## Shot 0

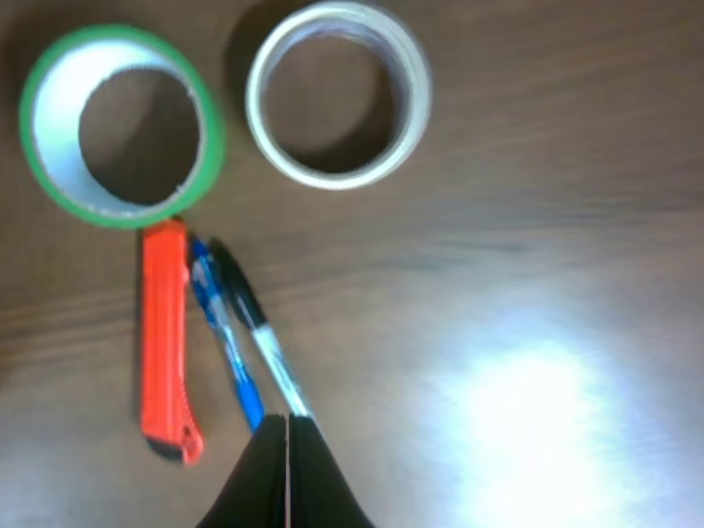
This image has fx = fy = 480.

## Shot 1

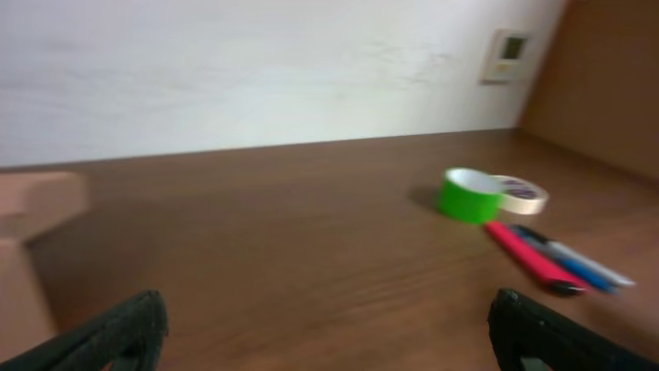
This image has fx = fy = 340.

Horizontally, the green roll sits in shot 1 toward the right.
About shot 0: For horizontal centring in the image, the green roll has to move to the right.
